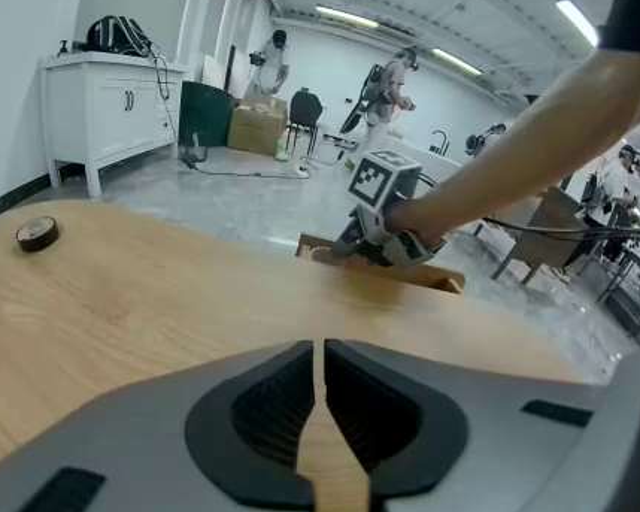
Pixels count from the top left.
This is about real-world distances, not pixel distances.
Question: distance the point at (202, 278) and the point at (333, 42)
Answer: Looks like 553.3 centimeters.

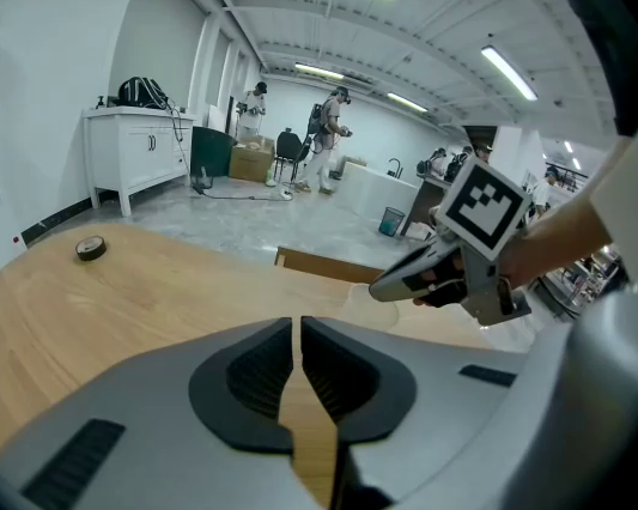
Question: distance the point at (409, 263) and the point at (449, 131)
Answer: Looks like 709.4 centimeters.

